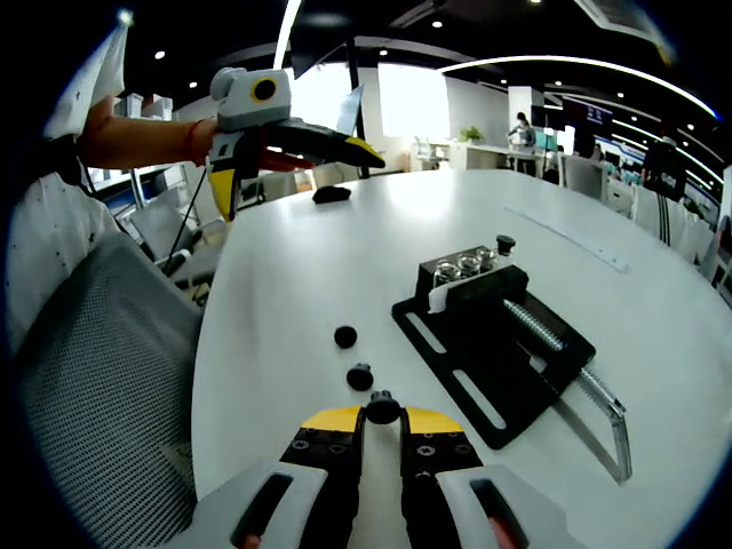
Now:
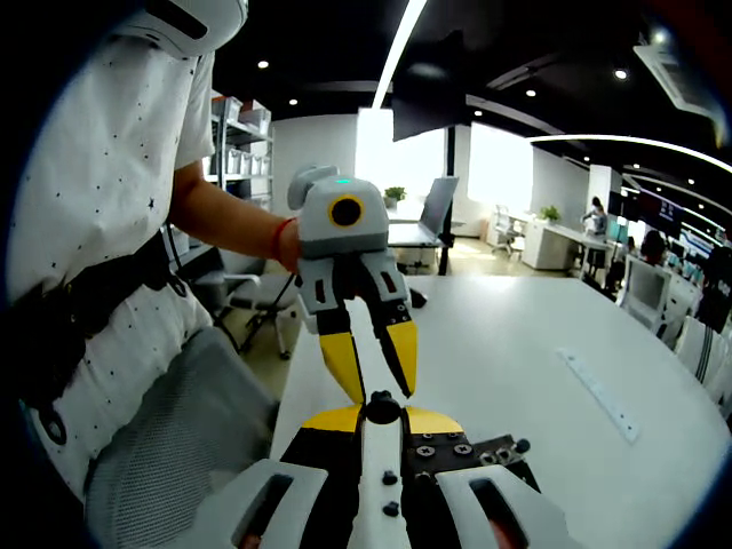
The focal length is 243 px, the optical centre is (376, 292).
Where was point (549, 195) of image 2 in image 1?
[468, 119]
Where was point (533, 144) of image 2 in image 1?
[445, 74]
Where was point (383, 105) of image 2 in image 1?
[284, 65]
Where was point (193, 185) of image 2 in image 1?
[106, 122]
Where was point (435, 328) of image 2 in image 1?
[366, 209]
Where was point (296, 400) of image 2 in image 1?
[223, 300]
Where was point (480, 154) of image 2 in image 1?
[391, 92]
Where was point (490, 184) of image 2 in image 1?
[405, 118]
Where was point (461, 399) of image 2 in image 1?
[413, 248]
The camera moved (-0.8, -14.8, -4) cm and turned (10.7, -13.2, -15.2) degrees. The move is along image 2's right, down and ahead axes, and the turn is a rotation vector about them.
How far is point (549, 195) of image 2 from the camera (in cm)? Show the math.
In image 1: (468, 119)
Lens distortion: too large to triangulate
Estimated depth ~ 431.5 cm
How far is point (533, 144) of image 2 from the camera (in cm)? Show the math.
In image 1: (445, 74)
Lens distortion: too large to triangulate
Estimated depth ~ 392.9 cm
